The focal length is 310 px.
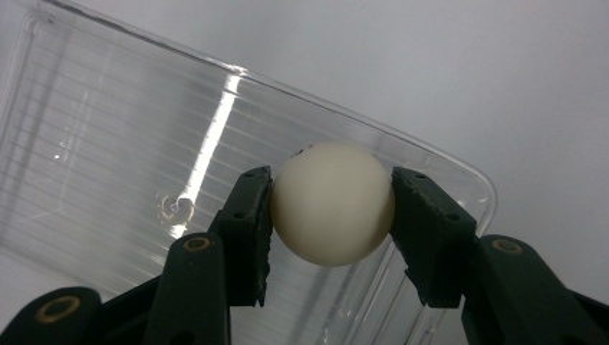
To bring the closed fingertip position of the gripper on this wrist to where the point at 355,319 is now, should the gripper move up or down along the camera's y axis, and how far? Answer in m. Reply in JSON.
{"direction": "down", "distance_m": 0.082}

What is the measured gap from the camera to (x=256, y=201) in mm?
80

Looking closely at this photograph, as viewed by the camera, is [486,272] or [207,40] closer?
[486,272]

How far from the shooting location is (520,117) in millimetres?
171

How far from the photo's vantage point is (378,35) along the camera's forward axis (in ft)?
0.570

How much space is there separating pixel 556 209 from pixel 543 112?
0.179 feet

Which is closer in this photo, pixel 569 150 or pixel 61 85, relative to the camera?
pixel 569 150

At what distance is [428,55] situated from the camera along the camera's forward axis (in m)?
0.172

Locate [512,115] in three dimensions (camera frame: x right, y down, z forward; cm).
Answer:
(11.5, -3.2, 17.1)

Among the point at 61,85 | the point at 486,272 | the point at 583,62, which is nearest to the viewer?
the point at 486,272

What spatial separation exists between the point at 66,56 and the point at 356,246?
21.6 centimetres

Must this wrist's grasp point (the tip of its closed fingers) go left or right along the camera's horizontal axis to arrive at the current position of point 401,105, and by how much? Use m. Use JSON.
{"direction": "right", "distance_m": 0.045}

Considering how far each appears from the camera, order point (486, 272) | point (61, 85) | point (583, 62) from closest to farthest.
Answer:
point (486, 272)
point (583, 62)
point (61, 85)

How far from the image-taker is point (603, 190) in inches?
6.71

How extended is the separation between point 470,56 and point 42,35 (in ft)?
0.836

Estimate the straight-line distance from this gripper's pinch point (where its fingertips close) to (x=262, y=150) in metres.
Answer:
0.082

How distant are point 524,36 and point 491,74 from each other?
0.083 feet

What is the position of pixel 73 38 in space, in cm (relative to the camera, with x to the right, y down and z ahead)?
(-14.1, -8.3, 18.9)

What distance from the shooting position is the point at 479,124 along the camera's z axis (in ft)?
0.568

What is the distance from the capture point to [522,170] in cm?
17.3

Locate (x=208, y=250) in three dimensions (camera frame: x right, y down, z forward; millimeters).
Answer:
(-20, 17, 66)

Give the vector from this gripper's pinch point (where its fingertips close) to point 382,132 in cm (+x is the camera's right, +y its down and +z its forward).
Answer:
(3.5, -3.0, 6.5)

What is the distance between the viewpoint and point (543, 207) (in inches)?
6.86

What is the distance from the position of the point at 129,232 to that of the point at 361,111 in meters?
0.162

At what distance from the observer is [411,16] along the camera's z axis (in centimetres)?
17.1

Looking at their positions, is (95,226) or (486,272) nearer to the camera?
(486,272)

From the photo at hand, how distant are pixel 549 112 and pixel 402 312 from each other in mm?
140
